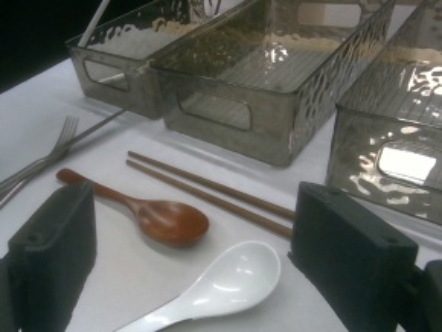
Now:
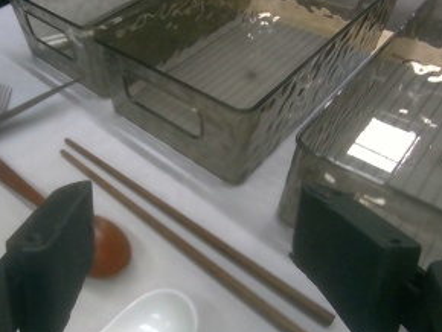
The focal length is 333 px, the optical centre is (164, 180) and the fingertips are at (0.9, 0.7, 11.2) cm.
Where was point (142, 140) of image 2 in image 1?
[194, 146]
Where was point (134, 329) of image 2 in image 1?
[226, 275]
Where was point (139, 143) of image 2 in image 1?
[192, 148]
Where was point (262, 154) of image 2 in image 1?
[303, 140]
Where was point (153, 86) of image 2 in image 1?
[205, 94]
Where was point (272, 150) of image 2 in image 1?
[309, 138]
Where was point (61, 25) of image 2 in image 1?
[119, 62]
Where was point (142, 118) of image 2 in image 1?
[194, 126]
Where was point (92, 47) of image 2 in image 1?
[147, 75]
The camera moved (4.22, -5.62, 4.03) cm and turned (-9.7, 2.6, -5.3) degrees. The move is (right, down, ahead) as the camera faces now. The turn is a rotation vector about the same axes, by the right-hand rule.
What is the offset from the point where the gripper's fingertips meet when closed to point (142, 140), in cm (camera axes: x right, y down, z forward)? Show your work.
Same point in image 1: (194, 146)
Lens distortion: small
With the camera's turn undone = (194, 146) rotated by (9.7, -2.6, 5.3) degrees = (185, 90)
Disparity in y = 90 - 140 = -50 px
Pixels from centre = 90 - 180 = -90 px
Depth = (focal length * move down - pixels from centre * move ahead) / disparity = (333 * (-5.62) - (-90) * 4.03) / (-50) = (-1871.46 - (-362.7)) / (-50) = -1508.76 / (-50) = 30.2 cm
Right of the camera = (x - centre x) * depth / focal length = (142 - 164) * 30.2 / 333 = -2.0 cm
Down from the camera = (y - centre y) * depth / focal length = (140 - 180) * 30.2 / 333 = -3.6 cm
Offset = (right, down, depth) - fingertips = (-2.0, -3.6, 30.2) - (0.9, 0.7, 11.2) = (-2.9, -4.3, 19.0) cm
Would closing now pinch that exact spot? no
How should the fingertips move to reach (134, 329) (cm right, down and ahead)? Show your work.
Same point in image 1: (226, 275)
Lens distortion: small
With the camera's turn undone = (226, 275) rotated by (9.7, -2.6, 5.3) degrees = (203, 220)
Disparity in y = 220 - 329 = -109 px
Pixels from centre = 220 - 180 = 40 px
Depth = (focal length * move down - pixels from centre * move ahead) / disparity = (333 * (-5.62) - 40 * 4.03) / (-109) = (-1871.46 - 161.2) / (-109) = -2032.66 / (-109) = 18.6 cm
Right of the camera = (x - centre x) * depth / focal length = (134 - 164) * 18.6 / 333 = -1.7 cm
Down from the camera = (y - centre y) * depth / focal length = (329 - 180) * 18.6 / 333 = 8.3 cm
Offset = (right, down, depth) - fingertips = (-1.7, 8.3, 18.6) - (0.9, 0.7, 11.2) = (-2.6, 7.6, 7.4) cm
Would closing now pinch that exact spot? no
